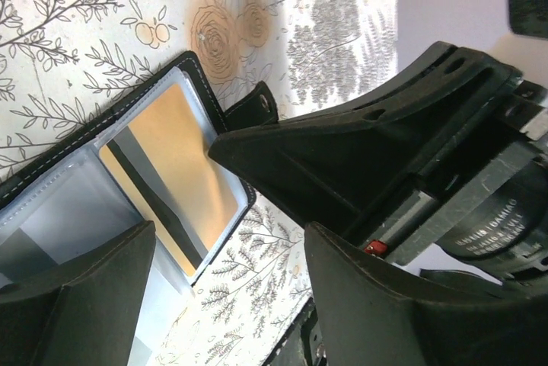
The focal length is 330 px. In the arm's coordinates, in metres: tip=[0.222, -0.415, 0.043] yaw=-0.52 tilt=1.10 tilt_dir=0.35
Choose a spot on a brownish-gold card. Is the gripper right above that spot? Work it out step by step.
Brownish-gold card: pixel (176, 164)
Where the gripper would land: (186, 218)
Error right in the image ≈ -0.006 m
Error up in the image ≈ 0.028 m
Image right, in the arm's axes = (cos(yaw), sin(yaw)) = (cos(-0.52), sin(-0.52)) = (0.868, -0.497)
Image up, in the arm's axes = (-sin(yaw), cos(yaw)) = (0.497, 0.868)
Move = error right × image right + error up × image up = -0.006 × (0.868, -0.497) + 0.028 × (0.497, 0.868) = (0.009, 0.027) m
Target = tip + move = (0.222, -0.415) + (0.009, 0.027) = (0.231, -0.388) m
Length of the move = √(0.009² + 0.027²) = 0.028 m
Lined up (within 0.02 m)? 0.028 ≥ 0.02, so no
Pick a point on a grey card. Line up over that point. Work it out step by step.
Grey card: pixel (17, 255)
Where the gripper would land: (186, 218)
Error right in the image ≈ -0.076 m
Error up in the image ≈ 0.002 m
Image right, in the arm's axes = (cos(yaw), sin(yaw)) = (cos(-0.52), sin(-0.52)) = (0.868, -0.497)
Image up, in the arm's axes = (-sin(yaw), cos(yaw)) = (0.497, 0.868)
Move = error right × image right + error up × image up = -0.076 × (0.868, -0.497) + 0.002 × (0.497, 0.868) = (-0.065, 0.040) m
Target = tip + move = (0.222, -0.415) + (-0.065, 0.040) = (0.157, -0.375) m
Length of the move = √((-0.065)² + 0.040²) = 0.076 m
Lined up already (within 0.02 m)? 0.076 ≥ 0.02, so no
